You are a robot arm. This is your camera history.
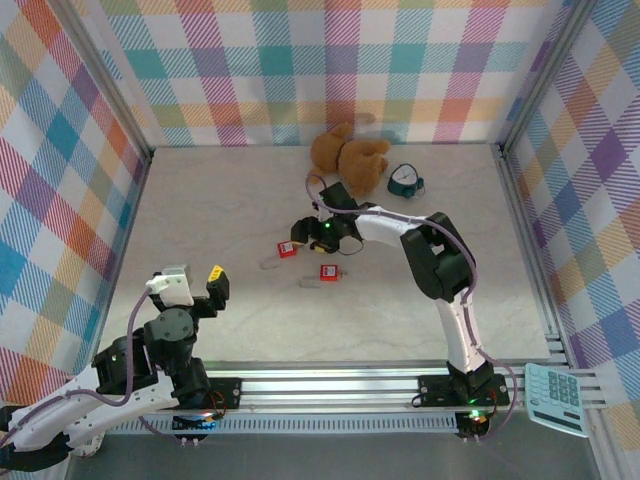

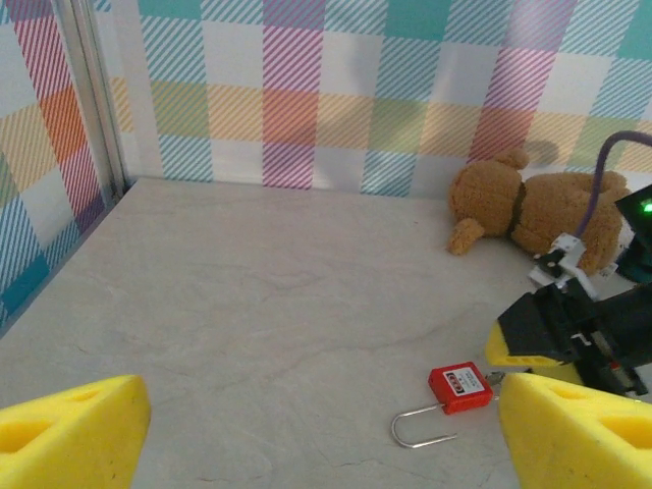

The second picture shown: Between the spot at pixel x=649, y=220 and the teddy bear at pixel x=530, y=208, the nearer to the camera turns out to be the spot at pixel x=649, y=220.
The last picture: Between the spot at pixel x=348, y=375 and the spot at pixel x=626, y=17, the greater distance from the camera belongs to the spot at pixel x=626, y=17.
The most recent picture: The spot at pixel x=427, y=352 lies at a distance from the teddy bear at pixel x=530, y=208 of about 275 mm.
